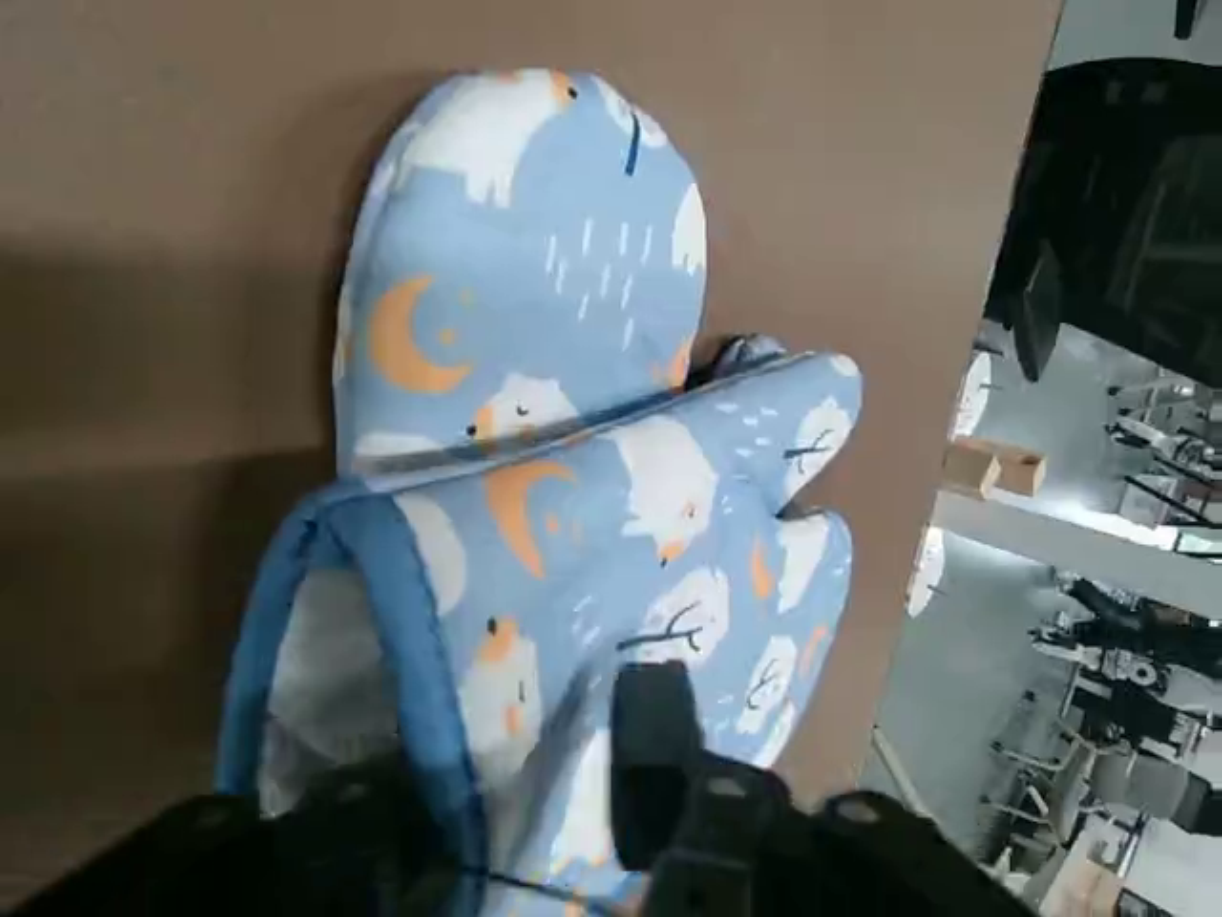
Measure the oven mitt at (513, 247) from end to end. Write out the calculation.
True span ≈ 7.7 cm
Opposite edges: (500, 73), (528, 433)
Span in pixels = √((528 - 500)² + (433 - 73)²) = 361 px
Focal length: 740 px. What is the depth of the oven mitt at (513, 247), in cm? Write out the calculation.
Depth = focal length × true span / span in pixels = 740 × 7.7 / 361 = 15.8 cm
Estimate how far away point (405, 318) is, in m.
0.145
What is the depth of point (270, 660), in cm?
12.6
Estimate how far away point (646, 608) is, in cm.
17.9
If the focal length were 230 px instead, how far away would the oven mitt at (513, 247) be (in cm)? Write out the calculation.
Depth = focal length × true span / span in pixels = 230 × 7.7 / 361 = 4.9 cm
